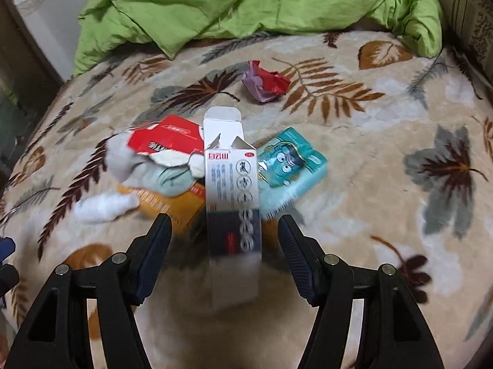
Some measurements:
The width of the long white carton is 1.2 inches.
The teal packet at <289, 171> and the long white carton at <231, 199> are 2.8 inches apart.
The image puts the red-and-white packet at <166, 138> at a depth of 6.5 inches.
